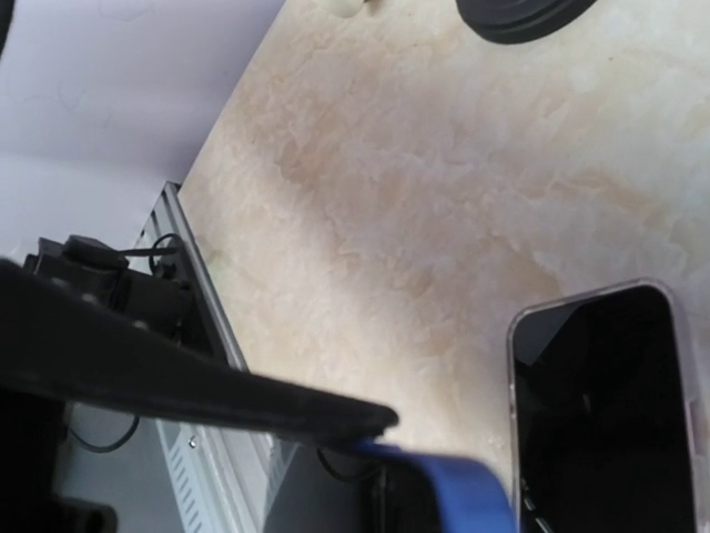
1. The blue-edged phone at (472, 494) is how far from the camera? (Unit: metres) Tell me briefly.
Its depth is about 0.050 meters.
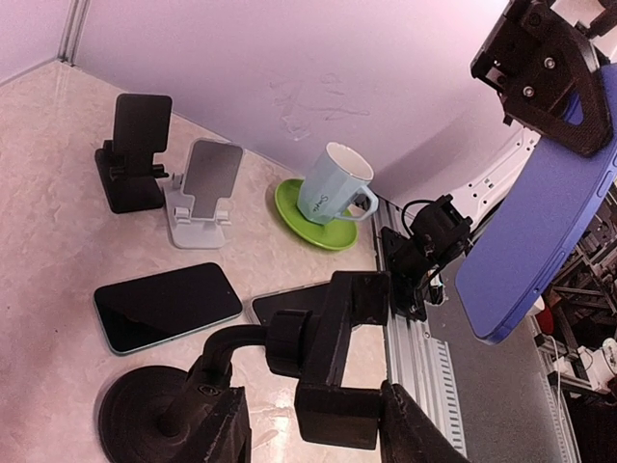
2. The point at (532, 331) is how far from the camera? (Unit: metres) Tell me briefly.
Its depth is about 0.714 meters.
